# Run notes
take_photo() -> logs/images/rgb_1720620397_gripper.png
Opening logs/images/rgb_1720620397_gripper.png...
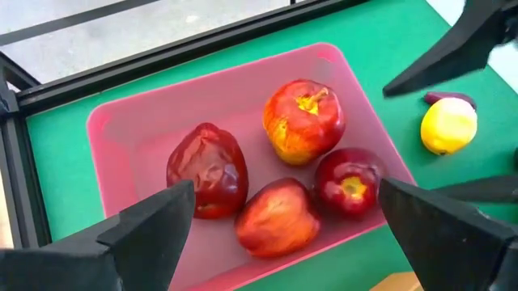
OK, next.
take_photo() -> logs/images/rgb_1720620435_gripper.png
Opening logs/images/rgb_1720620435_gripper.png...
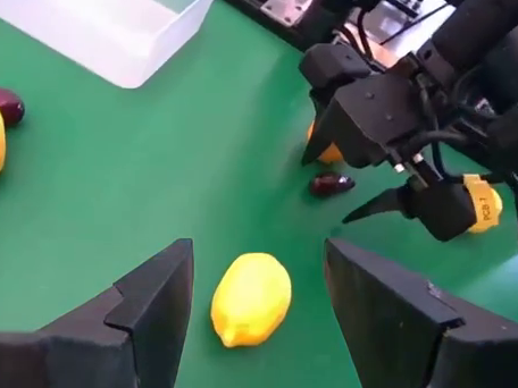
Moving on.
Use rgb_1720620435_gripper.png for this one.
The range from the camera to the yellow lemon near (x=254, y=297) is 9.2 inches.
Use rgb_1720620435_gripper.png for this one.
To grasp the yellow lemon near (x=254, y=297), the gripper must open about 2.1 inches.
